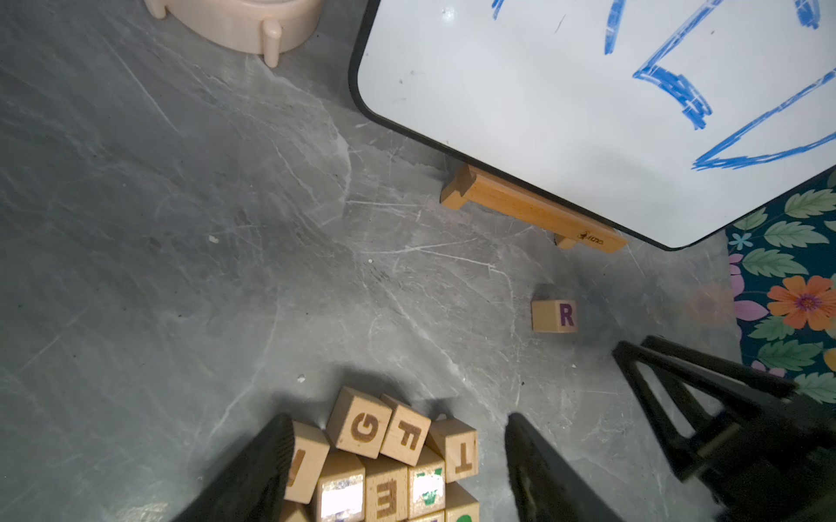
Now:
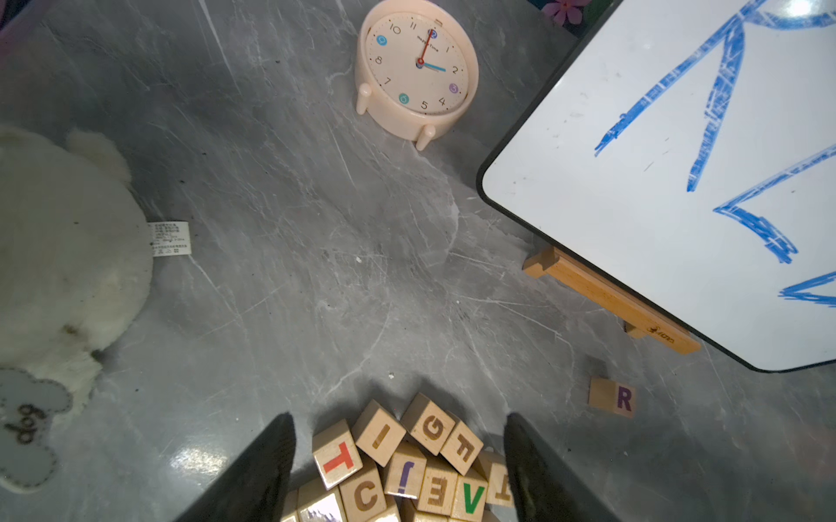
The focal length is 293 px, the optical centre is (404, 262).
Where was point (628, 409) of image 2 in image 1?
[570, 324]
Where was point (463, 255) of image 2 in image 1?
[365, 202]
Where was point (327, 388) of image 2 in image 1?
[208, 428]
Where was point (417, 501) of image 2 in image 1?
[363, 521]
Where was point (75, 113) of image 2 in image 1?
out of view
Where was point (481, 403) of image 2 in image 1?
[422, 371]
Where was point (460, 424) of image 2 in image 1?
[399, 409]
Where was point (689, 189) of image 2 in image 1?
[606, 51]
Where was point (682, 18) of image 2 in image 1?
out of view
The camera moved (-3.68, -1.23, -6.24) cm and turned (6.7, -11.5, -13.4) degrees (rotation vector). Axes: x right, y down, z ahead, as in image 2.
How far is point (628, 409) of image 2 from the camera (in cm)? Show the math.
Same point in image 1: (570, 324)
Lens distortion: small, but non-square pixels can throw off triangulation
Depth by eye ≈ 30.2 cm
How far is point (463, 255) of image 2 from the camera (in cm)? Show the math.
Same point in image 1: (365, 202)
Lens distortion: small
Without the rotation = (365, 202) rotated by (-6.7, 11.5, 13.4) degrees = (434, 237)
Shift in x = 434 − 463 = -29 px
Pixels from centre = 434 − 404 = 30 px
Depth = (focal length × move right − pixels from centre × move ahead) ÷ shift = (293 × (-3.68) − 30 × (-6.24)) ÷ (-29) = (-1078.24 − (-187.2)) ÷ (-29) = -891.04 ÷ (-29) = 30.7 cm
